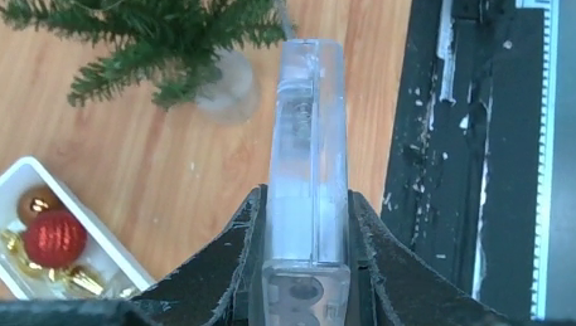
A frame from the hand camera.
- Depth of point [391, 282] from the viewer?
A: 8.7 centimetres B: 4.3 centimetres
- A
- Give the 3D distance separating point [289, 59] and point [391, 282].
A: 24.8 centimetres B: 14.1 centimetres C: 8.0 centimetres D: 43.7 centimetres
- C
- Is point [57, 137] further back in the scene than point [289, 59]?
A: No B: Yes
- B
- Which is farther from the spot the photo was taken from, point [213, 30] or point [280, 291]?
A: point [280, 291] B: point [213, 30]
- B
